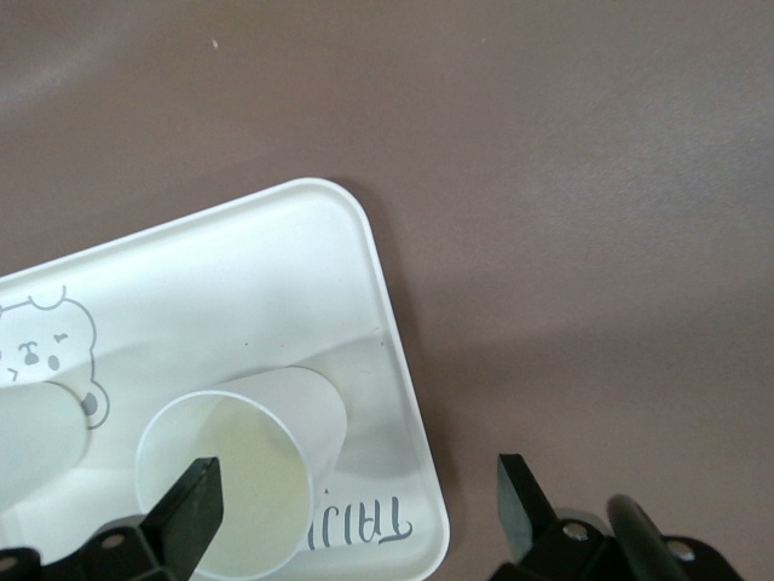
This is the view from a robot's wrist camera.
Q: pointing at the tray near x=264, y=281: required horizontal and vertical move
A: 58 mm to the left and 54 mm up
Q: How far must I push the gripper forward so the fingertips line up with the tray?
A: 103 mm
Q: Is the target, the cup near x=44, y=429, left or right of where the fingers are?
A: left
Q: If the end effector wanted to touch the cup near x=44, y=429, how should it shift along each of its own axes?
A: 209 mm to the left, 42 mm down and 130 mm forward
